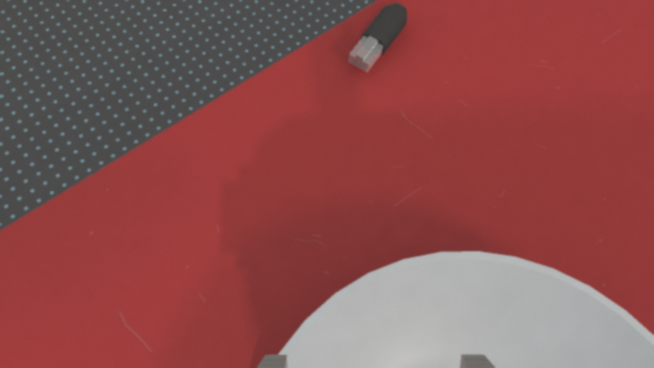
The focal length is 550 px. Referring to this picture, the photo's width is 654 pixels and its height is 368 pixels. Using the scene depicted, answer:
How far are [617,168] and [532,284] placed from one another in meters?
0.101

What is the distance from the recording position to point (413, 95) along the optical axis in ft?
0.938

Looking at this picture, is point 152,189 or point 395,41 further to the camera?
point 395,41

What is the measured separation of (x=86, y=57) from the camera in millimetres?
1288

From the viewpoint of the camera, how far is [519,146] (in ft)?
0.905

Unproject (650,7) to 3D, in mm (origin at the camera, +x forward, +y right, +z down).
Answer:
(325, 190, -104)

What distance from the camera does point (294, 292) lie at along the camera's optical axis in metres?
0.236

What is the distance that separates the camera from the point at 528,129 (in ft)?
0.922

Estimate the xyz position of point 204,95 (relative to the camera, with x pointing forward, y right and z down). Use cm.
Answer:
(126.1, -27.9, -20.2)

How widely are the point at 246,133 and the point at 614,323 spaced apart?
0.177 metres

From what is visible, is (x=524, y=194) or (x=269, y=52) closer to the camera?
(x=524, y=194)

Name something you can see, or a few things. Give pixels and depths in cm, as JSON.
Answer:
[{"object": "plug", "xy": [379, 36], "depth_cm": 28.5}]

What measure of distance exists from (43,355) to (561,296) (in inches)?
8.02

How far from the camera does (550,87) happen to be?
29.4 cm

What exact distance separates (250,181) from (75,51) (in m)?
1.216

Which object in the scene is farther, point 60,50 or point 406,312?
point 60,50

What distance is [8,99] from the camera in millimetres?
1225

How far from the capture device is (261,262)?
0.791 ft
